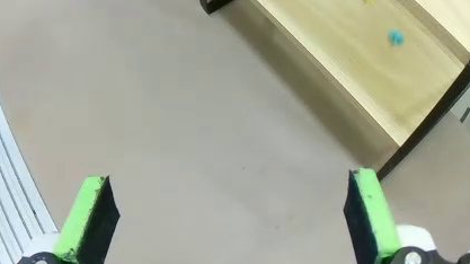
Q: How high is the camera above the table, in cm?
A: 56.4 centimetres.
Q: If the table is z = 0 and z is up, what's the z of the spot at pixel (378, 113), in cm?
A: 15.9 centimetres.
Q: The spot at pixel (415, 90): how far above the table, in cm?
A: 16.0 centimetres.
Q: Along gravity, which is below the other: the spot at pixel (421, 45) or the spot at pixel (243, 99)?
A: The spot at pixel (243, 99).
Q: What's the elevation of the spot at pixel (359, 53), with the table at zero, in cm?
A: 15.8 centimetres.
